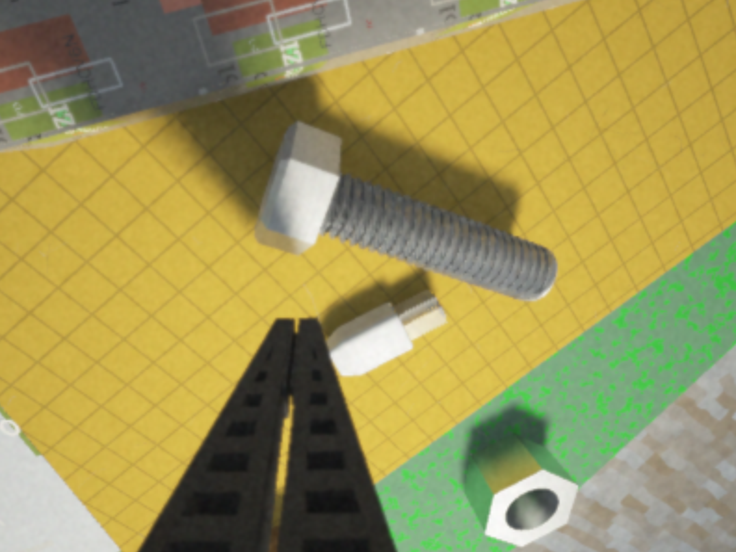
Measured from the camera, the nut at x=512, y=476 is 172 millimetres away.
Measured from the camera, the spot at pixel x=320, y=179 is 91 millimetres away.
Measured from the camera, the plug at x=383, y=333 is 135 millimetres away.
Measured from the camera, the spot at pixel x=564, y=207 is 147 millimetres away.
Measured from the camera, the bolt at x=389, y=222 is 107 millimetres away.
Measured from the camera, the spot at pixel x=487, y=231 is 120 millimetres away.
